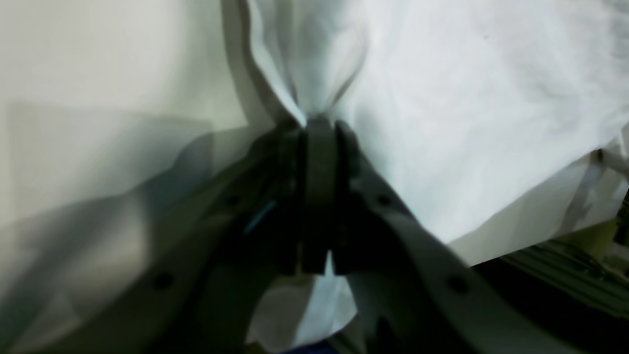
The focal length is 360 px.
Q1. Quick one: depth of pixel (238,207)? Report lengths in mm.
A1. 84 millimetres

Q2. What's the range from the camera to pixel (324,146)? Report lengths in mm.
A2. 103 millimetres

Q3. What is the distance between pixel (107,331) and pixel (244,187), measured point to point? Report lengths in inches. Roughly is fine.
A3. 2 inches

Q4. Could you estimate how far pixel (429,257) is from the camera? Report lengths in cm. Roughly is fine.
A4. 7 centimetres

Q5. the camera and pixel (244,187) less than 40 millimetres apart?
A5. no

